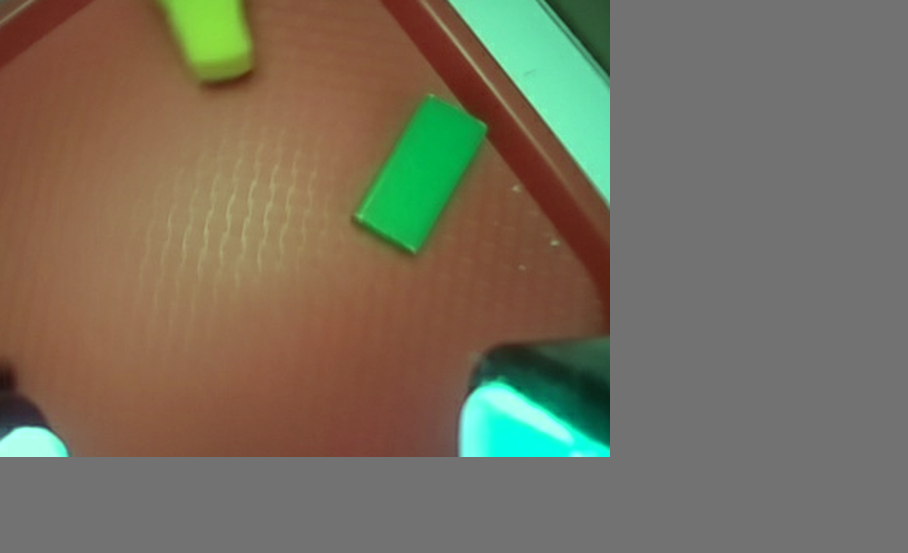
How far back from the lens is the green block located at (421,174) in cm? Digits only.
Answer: 23.0
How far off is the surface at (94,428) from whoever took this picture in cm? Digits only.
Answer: 22.7
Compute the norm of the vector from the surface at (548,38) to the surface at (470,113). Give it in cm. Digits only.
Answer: 5.5
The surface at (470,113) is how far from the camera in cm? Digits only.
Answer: 24.6
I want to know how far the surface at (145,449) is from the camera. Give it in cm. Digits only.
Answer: 22.6
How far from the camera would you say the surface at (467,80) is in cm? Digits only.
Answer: 24.0
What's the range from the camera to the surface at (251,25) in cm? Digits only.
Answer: 25.2
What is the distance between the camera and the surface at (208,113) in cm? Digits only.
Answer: 24.6
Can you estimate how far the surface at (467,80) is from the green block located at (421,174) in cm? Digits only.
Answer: 4.9
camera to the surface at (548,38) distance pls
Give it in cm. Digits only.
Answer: 25.6
